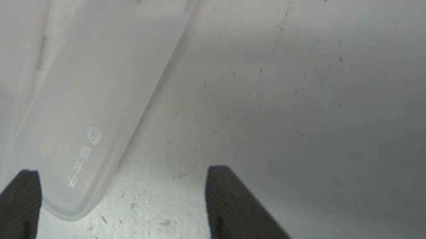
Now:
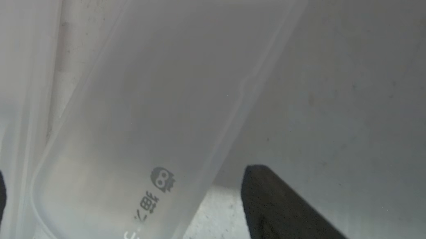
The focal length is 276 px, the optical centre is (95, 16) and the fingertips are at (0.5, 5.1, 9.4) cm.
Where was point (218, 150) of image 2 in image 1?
[134, 115]
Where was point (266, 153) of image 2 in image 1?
[175, 124]
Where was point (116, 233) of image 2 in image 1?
[63, 175]
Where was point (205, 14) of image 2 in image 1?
[129, 24]
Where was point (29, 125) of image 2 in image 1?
[15, 103]
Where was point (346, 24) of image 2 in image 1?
[224, 30]
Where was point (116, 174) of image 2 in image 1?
[66, 134]
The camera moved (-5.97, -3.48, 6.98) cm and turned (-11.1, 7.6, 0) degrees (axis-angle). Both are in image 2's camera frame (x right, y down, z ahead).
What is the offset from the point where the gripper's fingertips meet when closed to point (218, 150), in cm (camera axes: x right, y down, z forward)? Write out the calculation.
In image 1: (134, 115)
Lens distortion: small
With the camera's turn undone = (134, 115) rotated by (11.1, -7.6, 0) degrees = (96, 57)
Disparity in x = 96 - 218 = -122 px
Pixels from centre = 96 - 95 = 1 px
Depth = (focal length × move right - pixels from centre × move ahead) / disparity = (276 × (-5.97) - 1 × 6.98) / (-122) = (-1647.72 - 6.98) / (-122) = -1654.7 / (-122) = 13.6 cm
Right of the camera ≈ 6.0 cm
Down from the camera ≈ 6.2 cm
From the fingertips = (right, down, depth) - fingertips = (6.0, 6.2, 13.6) - (0.5, 5.1, 9.4) = (5.5, 1.1, 4.2) cm
Between the fingers? no
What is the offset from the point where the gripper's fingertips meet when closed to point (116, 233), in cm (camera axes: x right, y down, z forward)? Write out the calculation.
In image 1: (63, 175)
Lens distortion: small
With the camera's turn undone = (63, 175) rotated by (11.1, -7.6, 0) degrees = (29, 113)
Disparity in y = 113 - 233 = -120 px
Pixels from centre = 113 - 16 = 97 px
Depth = (focal length × move down - pixels from centre × move ahead) / disparity = (276 × (-3.48) - 97 × 6.98) / (-120) = (-960.48 - 677.06) / (-120) = -1637.54 / (-120) = 13.6 cm
Right of the camera ≈ 1.0 cm
Down from the camera ≈ 9.9 cm
From the fingertips = (right, down, depth) - fingertips = (1.0, 9.9, 13.6) - (0.5, 5.1, 9.4) = (0.5, 4.8, 4.2) cm
Between the fingers? no
